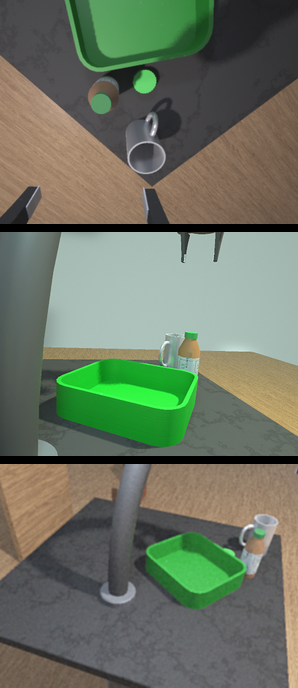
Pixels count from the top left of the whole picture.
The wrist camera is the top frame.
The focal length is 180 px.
What is the distance between the camera and the bin seen at (137, 3)? A rough figure will do.
Answer:
35 centimeters
Depth comparison between the mug seen at (146, 152) and the bottle seen at (101, 98): which is farther?
Answer:
the mug
Need the closer of the point at (223, 72) and the point at (112, 40) to the camera.
Answer:
the point at (112, 40)
Quick one: depth of the cap seen at (144, 80)? A rough figure will do.
Answer:
37 centimeters
Which is farther away in this picture, the point at (70, 56) or the point at (103, 156)?
Answer:
the point at (103, 156)
What's the depth of the point at (100, 123) in this frame? A rough figure will do.
Answer:
41 centimeters
Estimate the distance that separates the bottle seen at (101, 98) and the mug seen at (146, 152). A rough figure will do.
Answer:
19 centimeters
